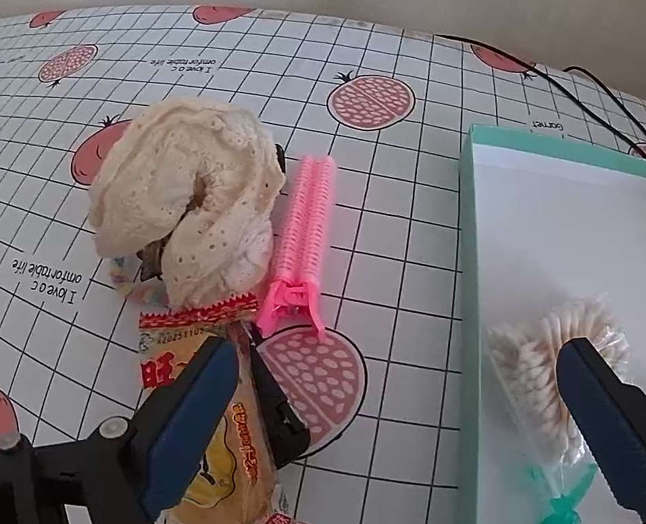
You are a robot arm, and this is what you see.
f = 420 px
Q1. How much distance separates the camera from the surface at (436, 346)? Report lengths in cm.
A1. 20.3

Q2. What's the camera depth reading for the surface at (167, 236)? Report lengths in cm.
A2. 16.2

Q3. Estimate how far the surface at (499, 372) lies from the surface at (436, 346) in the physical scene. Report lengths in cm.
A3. 3.7

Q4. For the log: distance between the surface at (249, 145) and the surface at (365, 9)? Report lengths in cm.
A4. 33.6

